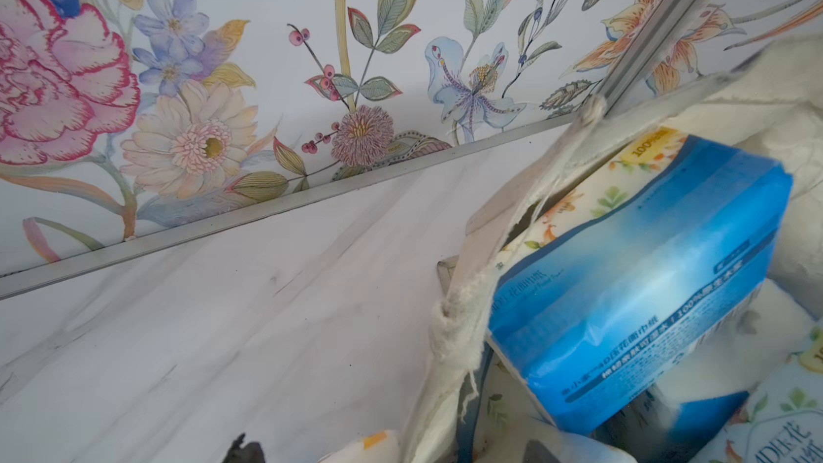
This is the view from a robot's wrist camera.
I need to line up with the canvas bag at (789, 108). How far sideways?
Something like 18.5 centimeters to the right.

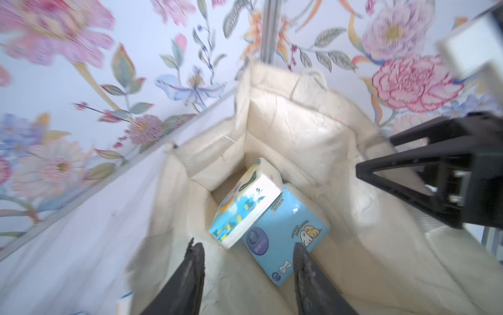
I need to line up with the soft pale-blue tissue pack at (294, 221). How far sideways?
Something like 7.4 centimeters to the right.

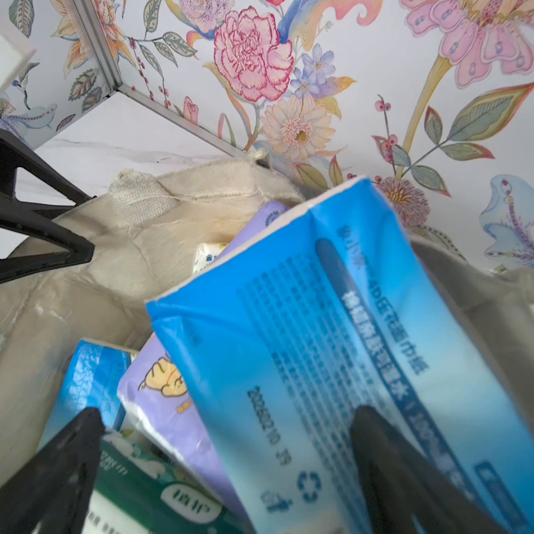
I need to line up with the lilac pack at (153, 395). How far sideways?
Something like 3.8 centimeters to the left.

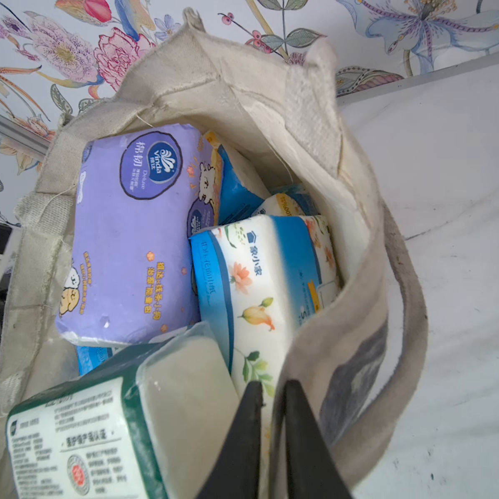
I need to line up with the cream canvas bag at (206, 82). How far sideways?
Something like 4.1 centimeters to the left.

